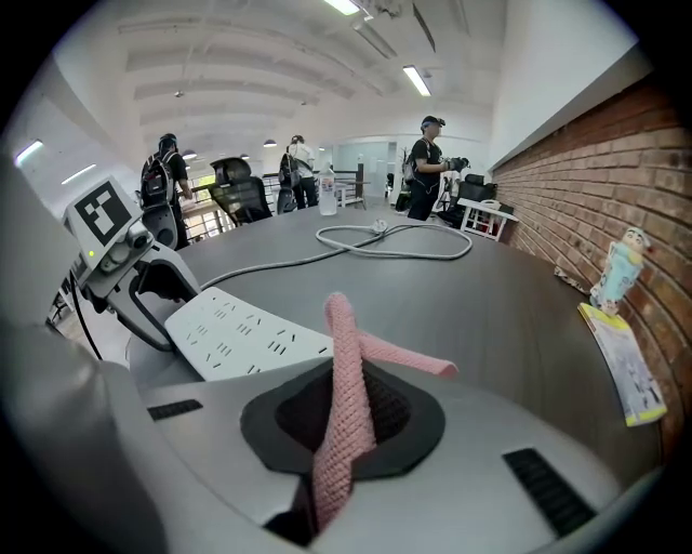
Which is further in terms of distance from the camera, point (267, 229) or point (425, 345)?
point (267, 229)

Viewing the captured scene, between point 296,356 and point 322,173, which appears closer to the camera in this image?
point 296,356

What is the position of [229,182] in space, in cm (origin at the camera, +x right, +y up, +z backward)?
(-82.7, 64.6, -89.4)

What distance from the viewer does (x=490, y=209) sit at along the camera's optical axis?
1261mm

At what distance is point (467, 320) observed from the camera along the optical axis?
6.93 inches

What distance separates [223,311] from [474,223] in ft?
6.619

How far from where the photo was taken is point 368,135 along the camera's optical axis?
4313 mm

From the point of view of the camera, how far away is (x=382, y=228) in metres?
0.403

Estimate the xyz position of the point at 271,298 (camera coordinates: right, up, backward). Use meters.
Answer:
(-0.107, -0.033, -0.214)

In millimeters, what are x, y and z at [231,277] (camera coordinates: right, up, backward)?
(-210, -5, -256)

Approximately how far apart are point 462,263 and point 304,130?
6.323 meters

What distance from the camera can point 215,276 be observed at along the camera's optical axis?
0.257 metres

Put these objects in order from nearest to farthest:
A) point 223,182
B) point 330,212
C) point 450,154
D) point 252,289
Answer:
1. point 252,289
2. point 330,212
3. point 223,182
4. point 450,154

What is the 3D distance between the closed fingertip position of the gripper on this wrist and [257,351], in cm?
6.8

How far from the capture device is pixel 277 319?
0.145 metres

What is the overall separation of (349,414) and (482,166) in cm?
495.4

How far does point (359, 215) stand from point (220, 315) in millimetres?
575

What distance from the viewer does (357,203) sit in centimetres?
490.2

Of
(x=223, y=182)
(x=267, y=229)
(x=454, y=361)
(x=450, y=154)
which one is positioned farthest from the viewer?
(x=450, y=154)

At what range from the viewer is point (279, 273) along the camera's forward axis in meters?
0.268

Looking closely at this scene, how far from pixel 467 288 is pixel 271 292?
308mm

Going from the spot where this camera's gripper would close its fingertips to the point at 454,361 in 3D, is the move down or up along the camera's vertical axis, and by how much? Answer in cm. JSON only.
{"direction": "down", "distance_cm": 3.3}

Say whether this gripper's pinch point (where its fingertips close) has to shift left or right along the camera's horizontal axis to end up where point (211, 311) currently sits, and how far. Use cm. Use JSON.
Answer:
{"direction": "left", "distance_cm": 14.6}

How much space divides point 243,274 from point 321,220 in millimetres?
370

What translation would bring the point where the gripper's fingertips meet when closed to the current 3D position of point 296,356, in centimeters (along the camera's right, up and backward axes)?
(-3.3, -1.0, -0.7)

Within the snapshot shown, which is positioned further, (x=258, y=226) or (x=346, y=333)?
(x=258, y=226)

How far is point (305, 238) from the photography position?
0.407 metres
